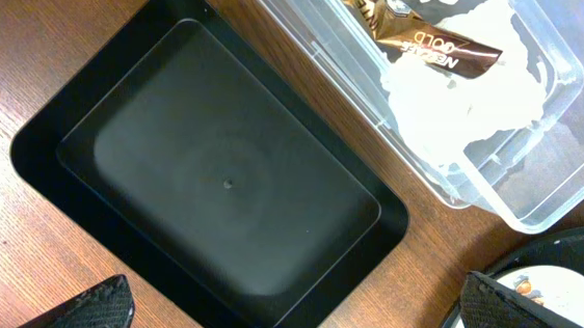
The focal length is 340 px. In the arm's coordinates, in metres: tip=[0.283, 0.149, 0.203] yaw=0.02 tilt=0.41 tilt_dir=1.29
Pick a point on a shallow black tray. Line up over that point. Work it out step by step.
Shallow black tray: at (226, 183)
Spot straight below the gripper: (268, 194)
Error right in the image ~ -0.037 m
Error up in the image ~ 0.011 m
Image right, in the arm's axes = (cos(yaw), sin(yaw)) = (cos(0.02), sin(0.02)) = (1.000, 0.020)
Image up, in the arm's axes = (-sin(yaw), cos(yaw)) = (-0.020, 1.000)
Move = error right * image right + error up * image up = -0.037 * (1.000, 0.020) + 0.011 * (-0.020, 1.000) = (-0.037, 0.010) m
New position = tip + move = (0.283, 0.149) + (-0.037, 0.010) = (0.246, 0.159) m
Length of the move = sqrt((-0.037)**2 + 0.010**2) = 0.038 m
Already lined up (within 0.02 m)? 0.038 >= 0.02, so no
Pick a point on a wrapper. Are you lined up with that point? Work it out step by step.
Wrapper: at (429, 43)
Spot straight below the gripper: (268, 194)
Error right in the image ~ 0.129 m
Error up in the image ~ 0.128 m
Image right, in the arm's axes = (cos(yaw), sin(yaw)) = (cos(0.02), sin(0.02)) = (1.000, 0.020)
Image up, in the arm's axes = (-sin(yaw), cos(yaw)) = (-0.020, 1.000)
Move = error right * image right + error up * image up = 0.129 * (1.000, 0.020) + 0.128 * (-0.020, 1.000) = (0.126, 0.131) m
New position = tip + move = (0.283, 0.149) + (0.126, 0.131) = (0.409, 0.280) m
Length of the move = sqrt(0.126**2 + 0.131**2) = 0.182 m
Lined up (within 0.02 m)? 0.182 >= 0.02, so no
